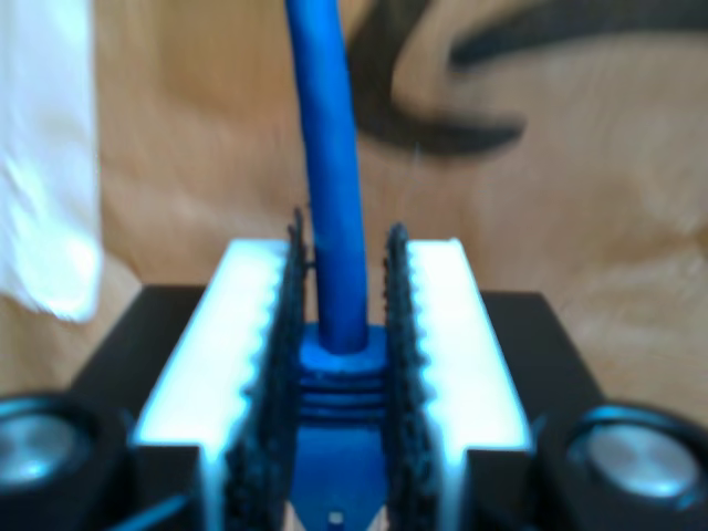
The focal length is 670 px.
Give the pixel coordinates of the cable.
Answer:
(331, 188)

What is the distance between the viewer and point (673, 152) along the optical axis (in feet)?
0.66

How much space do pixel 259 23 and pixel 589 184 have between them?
110 mm

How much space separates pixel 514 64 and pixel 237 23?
82 millimetres

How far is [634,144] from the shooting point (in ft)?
0.66

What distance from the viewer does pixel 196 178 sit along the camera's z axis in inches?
8.59

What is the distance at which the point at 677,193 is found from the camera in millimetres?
204

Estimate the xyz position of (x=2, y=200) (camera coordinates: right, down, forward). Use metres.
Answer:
(-0.121, -0.021, 0.230)

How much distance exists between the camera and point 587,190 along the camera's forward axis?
0.686ft

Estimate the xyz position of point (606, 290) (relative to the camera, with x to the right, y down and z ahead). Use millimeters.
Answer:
(79, 9, 219)

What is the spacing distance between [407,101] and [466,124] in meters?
0.02

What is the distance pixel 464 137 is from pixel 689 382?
110 millimetres

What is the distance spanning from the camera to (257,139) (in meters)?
0.21

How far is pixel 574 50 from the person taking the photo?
19.5 cm

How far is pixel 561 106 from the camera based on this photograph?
20.1 cm
